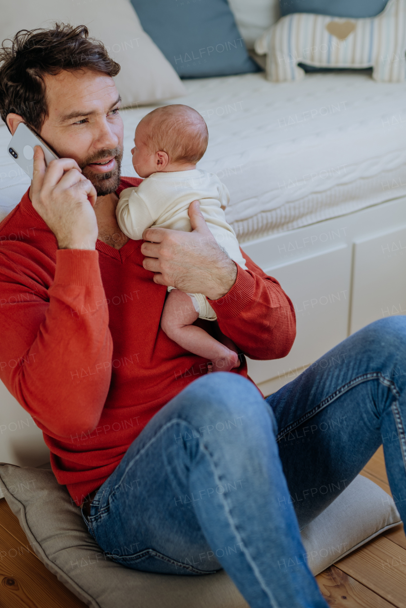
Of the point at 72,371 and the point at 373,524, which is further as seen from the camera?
the point at 373,524

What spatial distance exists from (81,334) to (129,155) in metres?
0.72

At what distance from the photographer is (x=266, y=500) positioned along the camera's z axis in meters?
0.89

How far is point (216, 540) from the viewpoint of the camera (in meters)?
0.90

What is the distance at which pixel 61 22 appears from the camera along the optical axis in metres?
1.91

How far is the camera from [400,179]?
6.28 ft

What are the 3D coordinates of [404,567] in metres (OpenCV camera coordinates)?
(0.36, 0.48, 1.36)

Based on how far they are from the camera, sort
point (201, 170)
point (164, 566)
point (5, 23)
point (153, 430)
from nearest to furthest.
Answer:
point (153, 430) → point (164, 566) → point (201, 170) → point (5, 23)

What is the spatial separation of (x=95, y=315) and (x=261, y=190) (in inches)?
29.4

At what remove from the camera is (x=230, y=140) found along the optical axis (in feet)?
5.74

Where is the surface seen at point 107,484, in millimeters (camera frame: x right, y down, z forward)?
(-148, 279, 1138)

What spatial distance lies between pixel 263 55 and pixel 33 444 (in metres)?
1.59

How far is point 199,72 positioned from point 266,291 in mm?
1253

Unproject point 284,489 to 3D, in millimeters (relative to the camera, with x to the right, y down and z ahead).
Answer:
(100, 229, 920)

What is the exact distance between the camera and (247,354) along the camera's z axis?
1.32m

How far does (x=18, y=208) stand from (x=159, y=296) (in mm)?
278

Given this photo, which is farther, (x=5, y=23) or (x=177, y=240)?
(x=5, y=23)

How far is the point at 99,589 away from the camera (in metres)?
1.20

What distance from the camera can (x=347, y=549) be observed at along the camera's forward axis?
1.37 m

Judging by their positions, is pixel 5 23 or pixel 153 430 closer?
pixel 153 430

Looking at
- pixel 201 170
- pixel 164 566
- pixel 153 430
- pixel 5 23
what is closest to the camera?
pixel 153 430

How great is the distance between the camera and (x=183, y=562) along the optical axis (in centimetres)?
113
